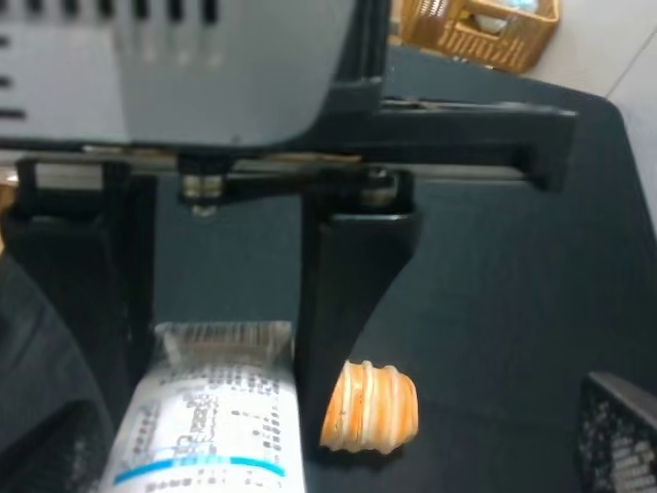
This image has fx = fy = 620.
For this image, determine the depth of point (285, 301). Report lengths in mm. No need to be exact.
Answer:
Roughly 466 mm from the viewpoint.
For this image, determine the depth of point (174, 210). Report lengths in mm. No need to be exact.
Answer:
Roughly 493 mm from the viewpoint.
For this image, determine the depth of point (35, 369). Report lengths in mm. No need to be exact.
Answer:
Roughly 407 mm from the viewpoint.
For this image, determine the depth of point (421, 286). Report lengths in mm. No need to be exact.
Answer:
Roughly 497 mm from the viewpoint.
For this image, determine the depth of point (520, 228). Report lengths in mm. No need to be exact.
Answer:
Roughly 564 mm from the viewpoint.
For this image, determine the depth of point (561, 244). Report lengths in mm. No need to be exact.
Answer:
Roughly 566 mm from the viewpoint.
